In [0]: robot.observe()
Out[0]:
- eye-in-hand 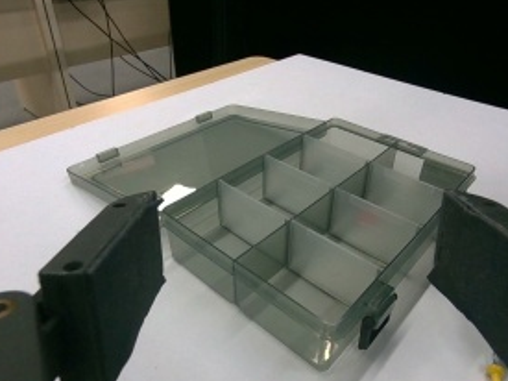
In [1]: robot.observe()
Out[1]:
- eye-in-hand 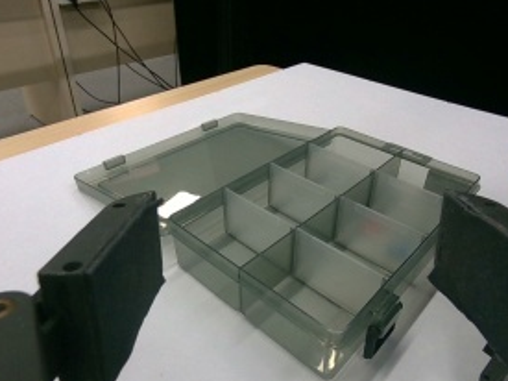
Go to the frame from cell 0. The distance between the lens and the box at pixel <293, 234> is two hundred forty-six millimetres.
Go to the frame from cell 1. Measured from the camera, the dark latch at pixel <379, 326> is two hundred millimetres away.
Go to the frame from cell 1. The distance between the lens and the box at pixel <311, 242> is two hundred forty millimetres.
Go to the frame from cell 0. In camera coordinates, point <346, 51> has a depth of one thousand eighty-two millimetres.
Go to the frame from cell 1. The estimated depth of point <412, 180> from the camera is three hundred thirty-one millimetres.
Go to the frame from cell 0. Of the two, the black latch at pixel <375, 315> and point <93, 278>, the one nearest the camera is point <93, 278>.
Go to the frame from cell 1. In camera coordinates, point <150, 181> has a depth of three hundred sixty-three millimetres.
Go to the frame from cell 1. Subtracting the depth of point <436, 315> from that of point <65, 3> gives one thousand two hundred fifty-nine millimetres.
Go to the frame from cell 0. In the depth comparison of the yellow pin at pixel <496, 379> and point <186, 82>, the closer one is the yellow pin at pixel <496, 379>.
